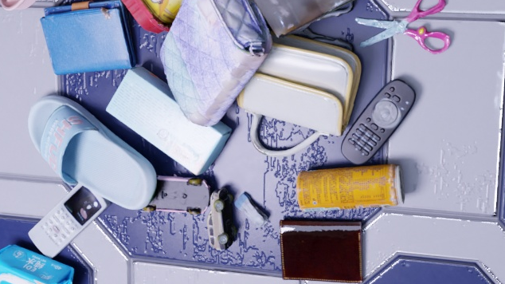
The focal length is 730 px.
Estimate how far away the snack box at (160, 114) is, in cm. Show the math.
Edge pixels: (119, 85), (219, 155)
Real size ≈ 17.9 cm
Size in pixels = √((219 - 119)² + (155 - 85)²) = 122 px
Depth = focal length · real size / size in pixels = 730 · 17.9 / 122 = 107.1 cm
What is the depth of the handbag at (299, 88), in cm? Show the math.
Edge pixels: (238, 95), (355, 95)
Real size ≈ 16.4 cm
Size in pixels = 355 - 238 = 117 px
Depth = focal length · real size / size in pixels = 730 · 16.4 / 117 = 102.3 cm
